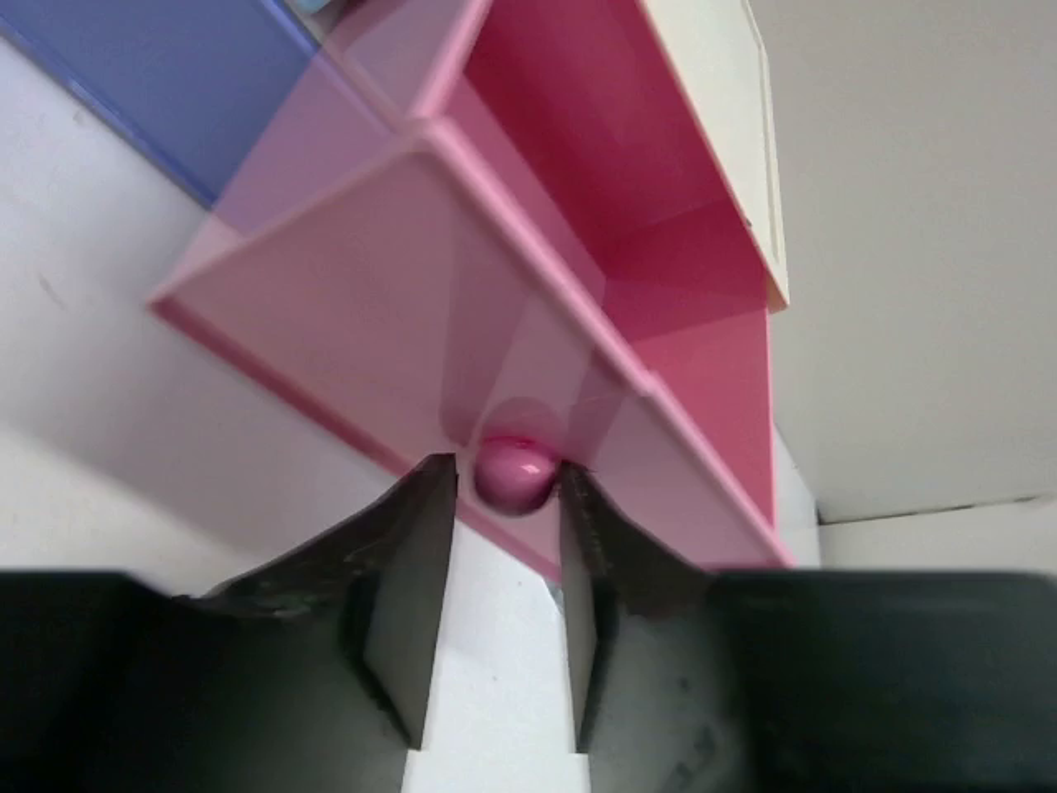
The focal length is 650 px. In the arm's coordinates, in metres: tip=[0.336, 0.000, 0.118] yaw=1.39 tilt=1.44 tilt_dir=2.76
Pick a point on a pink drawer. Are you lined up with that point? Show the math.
Pink drawer: pixel (497, 240)
Where the gripper would land, going straight down: (502, 475)
Gap right in the image ≈ -0.054 m
Gap up in the image ≈ 0.013 m
Image right, in the arm's axes = (cos(yaw), sin(yaw)) = (cos(1.39), sin(1.39)) = (0.180, 0.984)
Image up, in the arm's axes = (-sin(yaw), cos(yaw)) = (-0.984, 0.180)
Move = gap right × image right + gap up × image up = -0.054 × (0.180, 0.984) + 0.013 × (-0.984, 0.180) = (-0.023, -0.051) m
New position = tip + move = (0.336, 0.000) + (-0.023, -0.051) = (0.313, -0.051) m
Distance to move = √((-0.023)² + (-0.051)²) = 0.056 m
Lined up (within 0.02 m)? 0.056 ≥ 0.02, so no
